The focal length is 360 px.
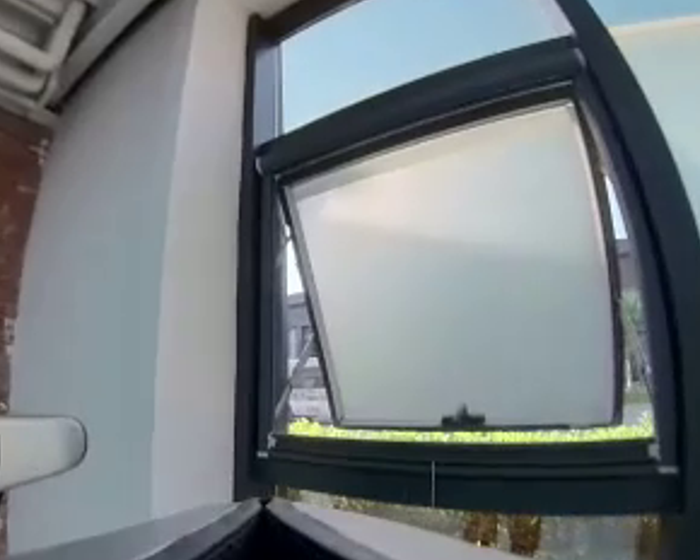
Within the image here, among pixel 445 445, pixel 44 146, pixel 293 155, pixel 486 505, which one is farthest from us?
pixel 44 146

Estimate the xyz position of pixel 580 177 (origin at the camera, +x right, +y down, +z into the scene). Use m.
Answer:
(0.560, -0.251, 0.841)

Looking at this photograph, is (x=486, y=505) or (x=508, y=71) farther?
(x=508, y=71)

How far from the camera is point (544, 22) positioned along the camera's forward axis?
2.836 feet

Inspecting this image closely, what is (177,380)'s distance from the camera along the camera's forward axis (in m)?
0.685

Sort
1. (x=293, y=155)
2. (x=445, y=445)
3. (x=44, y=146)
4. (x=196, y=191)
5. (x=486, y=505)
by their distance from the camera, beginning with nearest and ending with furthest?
(x=486, y=505)
(x=445, y=445)
(x=196, y=191)
(x=293, y=155)
(x=44, y=146)

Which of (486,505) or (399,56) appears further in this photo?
(399,56)

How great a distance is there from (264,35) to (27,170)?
126.9 centimetres

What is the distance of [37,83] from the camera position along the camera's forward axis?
1.150m

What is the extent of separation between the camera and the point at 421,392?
1035 mm

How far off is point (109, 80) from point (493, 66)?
4.521 ft

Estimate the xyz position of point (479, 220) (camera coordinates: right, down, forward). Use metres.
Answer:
(0.333, -0.153, 0.948)

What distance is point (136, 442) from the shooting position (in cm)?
61.6

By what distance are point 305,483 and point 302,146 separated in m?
0.861

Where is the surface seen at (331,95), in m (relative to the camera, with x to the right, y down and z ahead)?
(-0.041, -0.590, 1.122)

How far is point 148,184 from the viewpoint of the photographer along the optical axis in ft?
2.678

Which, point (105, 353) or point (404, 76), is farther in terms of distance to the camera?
point (404, 76)

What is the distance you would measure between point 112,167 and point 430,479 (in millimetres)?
1193

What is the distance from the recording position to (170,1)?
3.667 feet

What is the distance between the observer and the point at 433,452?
2.234 feet

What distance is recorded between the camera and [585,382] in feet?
2.861

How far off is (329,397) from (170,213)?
2.423 ft

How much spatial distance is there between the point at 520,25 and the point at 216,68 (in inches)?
34.55
